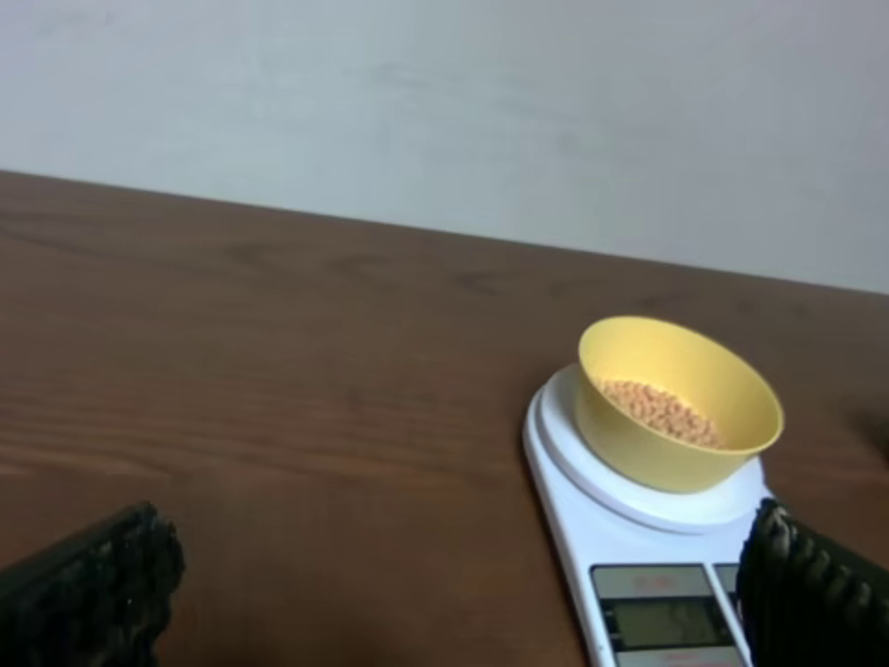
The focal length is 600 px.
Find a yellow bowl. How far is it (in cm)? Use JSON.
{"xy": [636, 349], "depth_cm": 39.4}
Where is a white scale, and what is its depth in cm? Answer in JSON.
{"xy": [649, 543], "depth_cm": 31.4}
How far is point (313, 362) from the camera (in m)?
0.408
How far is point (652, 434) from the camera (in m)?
0.298
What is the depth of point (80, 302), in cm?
40.0
